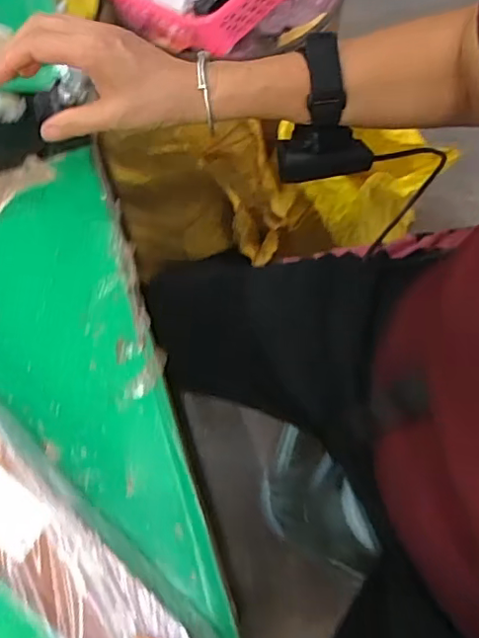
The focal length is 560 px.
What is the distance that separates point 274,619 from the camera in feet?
3.244

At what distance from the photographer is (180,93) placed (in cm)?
37.1

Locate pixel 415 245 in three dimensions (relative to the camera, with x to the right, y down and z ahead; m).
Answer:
(0.167, -0.075, 0.544)

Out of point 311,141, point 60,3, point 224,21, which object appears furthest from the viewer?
point 224,21

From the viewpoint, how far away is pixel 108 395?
431 mm

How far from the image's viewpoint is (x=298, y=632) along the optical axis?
989mm

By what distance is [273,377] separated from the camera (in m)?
0.595

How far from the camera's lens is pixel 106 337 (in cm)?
44.2

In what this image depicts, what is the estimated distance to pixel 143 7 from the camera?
664mm

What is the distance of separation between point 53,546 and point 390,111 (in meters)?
0.354

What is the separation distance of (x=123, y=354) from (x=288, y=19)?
0.580 metres

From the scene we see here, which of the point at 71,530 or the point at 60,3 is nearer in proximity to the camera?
the point at 71,530

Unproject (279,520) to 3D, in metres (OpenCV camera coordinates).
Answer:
(0.056, 0.286, 0.962)

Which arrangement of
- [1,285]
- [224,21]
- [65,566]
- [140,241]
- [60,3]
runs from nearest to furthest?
[65,566] → [1,285] → [60,3] → [224,21] → [140,241]

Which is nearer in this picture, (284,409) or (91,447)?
(91,447)

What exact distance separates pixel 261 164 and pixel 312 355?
1.168 feet

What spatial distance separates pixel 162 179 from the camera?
2.728ft

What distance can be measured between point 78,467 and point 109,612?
0.096 metres

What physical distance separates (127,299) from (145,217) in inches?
19.78

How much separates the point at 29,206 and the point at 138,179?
0.386 metres

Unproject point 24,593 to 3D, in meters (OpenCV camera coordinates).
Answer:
(-0.124, 0.149, 0.364)

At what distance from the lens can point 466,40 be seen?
362 millimetres
